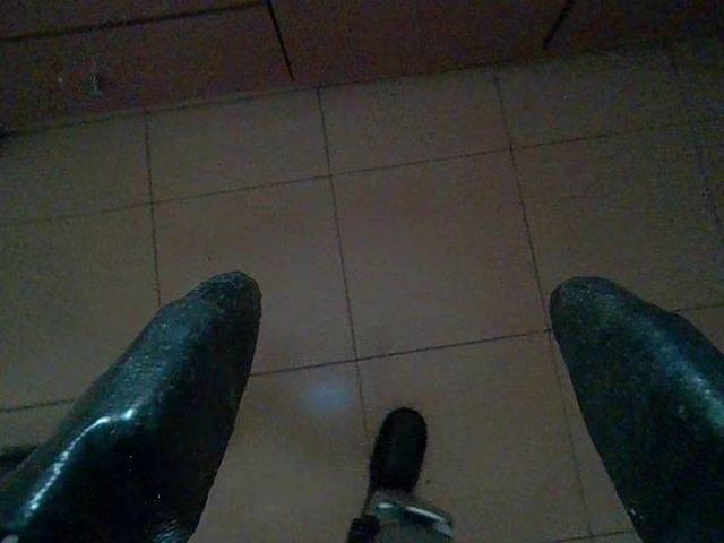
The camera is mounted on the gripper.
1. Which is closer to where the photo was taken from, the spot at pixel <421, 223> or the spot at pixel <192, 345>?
The spot at pixel <192, 345> is the nearer one.
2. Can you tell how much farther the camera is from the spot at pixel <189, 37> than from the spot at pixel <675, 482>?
My estimate is 19.1 in.
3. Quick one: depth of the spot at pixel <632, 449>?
It's roughly 2.8 in from the lens.
